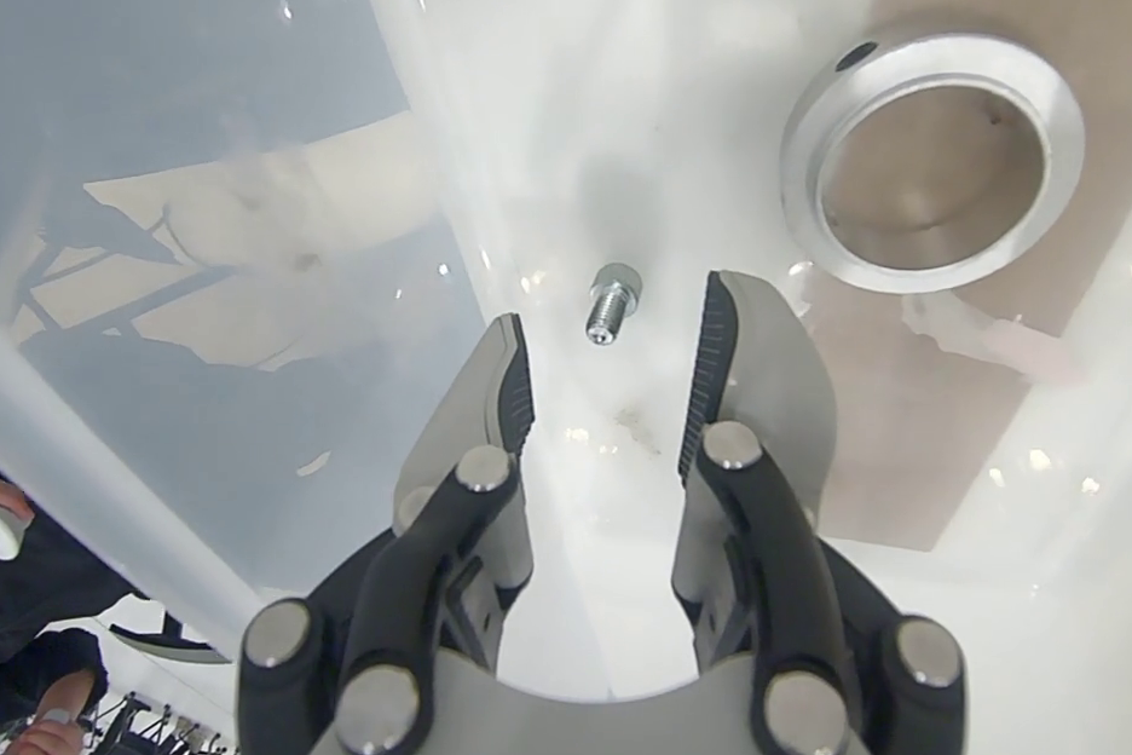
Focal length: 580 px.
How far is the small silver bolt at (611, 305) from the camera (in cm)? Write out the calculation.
True size ≈ 2.2 cm
Edge pixels: (599, 345), (624, 263)
Size in the image = √((624 - 599)² + (345 - 263)²) = 86 px
Distance from the camera = focal length · true size / size in the image = 580 · 2.2 / 86 = 14.8 cm
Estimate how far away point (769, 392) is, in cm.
9.7
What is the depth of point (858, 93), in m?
0.100
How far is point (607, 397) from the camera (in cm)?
17.7
